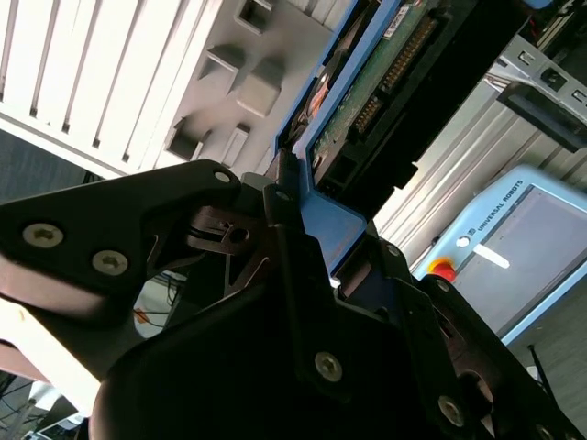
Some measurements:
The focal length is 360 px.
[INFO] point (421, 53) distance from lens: 4 inches
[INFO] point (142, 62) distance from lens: 16 inches
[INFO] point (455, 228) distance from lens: 19 inches
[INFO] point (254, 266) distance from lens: 4 inches
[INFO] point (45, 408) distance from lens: 74 inches
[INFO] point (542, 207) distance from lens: 18 inches
